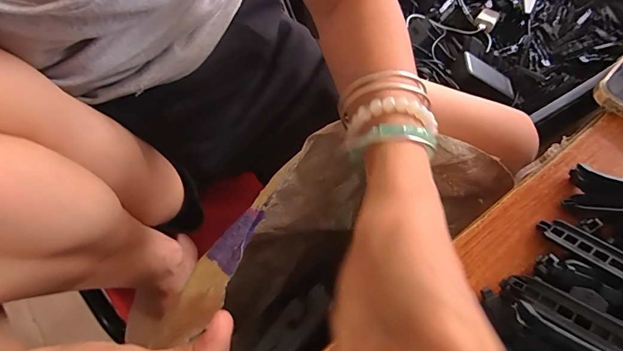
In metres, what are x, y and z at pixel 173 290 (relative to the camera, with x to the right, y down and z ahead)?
(-0.130, 0.110, 0.373)

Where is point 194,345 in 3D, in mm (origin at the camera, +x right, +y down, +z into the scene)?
(-52, 77, 173)

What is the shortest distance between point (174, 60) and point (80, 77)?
6.6 centimetres

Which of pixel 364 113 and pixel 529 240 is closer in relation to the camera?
pixel 364 113

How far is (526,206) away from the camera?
0.258 meters

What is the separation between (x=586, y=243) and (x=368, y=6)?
0.698 ft

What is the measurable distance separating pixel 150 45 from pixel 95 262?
0.157 m

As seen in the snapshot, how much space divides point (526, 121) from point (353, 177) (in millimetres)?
213

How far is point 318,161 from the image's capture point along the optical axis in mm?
363

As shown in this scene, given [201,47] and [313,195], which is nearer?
[201,47]

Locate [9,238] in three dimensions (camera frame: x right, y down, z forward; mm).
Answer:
(-139, 30, 189)

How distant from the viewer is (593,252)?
22.3 cm

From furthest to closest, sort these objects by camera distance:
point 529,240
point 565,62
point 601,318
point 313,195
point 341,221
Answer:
1. point 565,62
2. point 341,221
3. point 313,195
4. point 529,240
5. point 601,318

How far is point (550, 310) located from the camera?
206 millimetres

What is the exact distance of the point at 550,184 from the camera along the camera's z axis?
0.264 meters

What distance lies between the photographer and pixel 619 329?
0.188 metres

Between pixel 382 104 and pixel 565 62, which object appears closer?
pixel 382 104

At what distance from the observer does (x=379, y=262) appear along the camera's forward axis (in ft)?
0.514

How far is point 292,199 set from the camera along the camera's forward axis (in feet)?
1.197

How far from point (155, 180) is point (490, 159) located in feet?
0.944

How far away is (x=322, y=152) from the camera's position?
358mm

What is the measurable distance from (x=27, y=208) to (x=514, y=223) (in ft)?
0.919

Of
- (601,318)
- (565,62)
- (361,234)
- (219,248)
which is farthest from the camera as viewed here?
(565,62)
